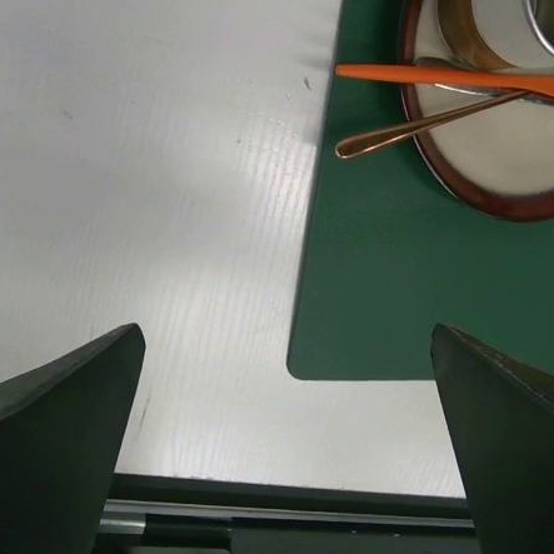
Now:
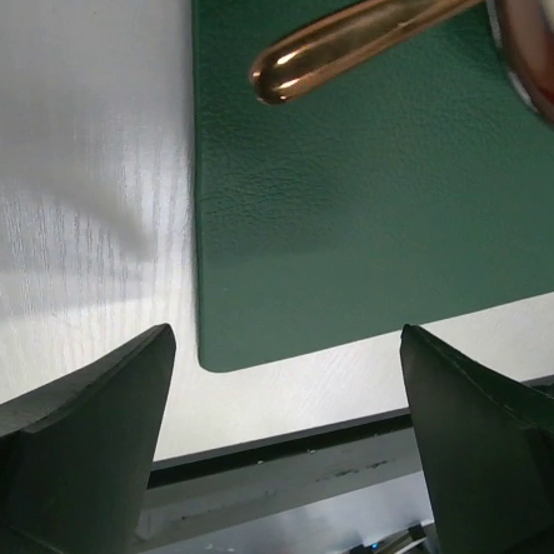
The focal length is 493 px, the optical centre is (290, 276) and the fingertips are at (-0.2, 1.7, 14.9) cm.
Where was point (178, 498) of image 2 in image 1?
[289, 553]
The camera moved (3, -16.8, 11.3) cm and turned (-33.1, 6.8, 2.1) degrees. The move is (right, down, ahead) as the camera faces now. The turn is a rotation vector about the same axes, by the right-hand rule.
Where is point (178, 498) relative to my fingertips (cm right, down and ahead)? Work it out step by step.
Match in image 1: (289, 553)
Lens distortion: small
Corrected for the turn = (289, 553) rotated by (33.1, -6.8, -2.1) degrees = (237, 245)
Disparity in y = 245 − 498 = -253 px
Pixels from centre = 245 − 276 = -31 px
Depth = (focal length × move down − pixels from centre × move ahead) / disparity = (493 × (-16.8) − (-31) × 11.3) / (-253) = (-8282.4 − (-350.3)) / (-253) = -7932.1 / (-253) = 31.4 cm
Right of the camera = (x − centre x) × depth / focal length = (178 − 290) × 31.4 / 493 = -7.1 cm
Down from the camera = (y − centre y) × depth / focal length = (498 − 276) × 31.4 / 493 = 14.1 cm
From the fingertips = (right, down, depth) − fingertips = (-7.1, 14.1, 31.4) − (-0.2, 1.7, 14.9) = (-6.9, 12.4, 16.5) cm
Between the fingers? no
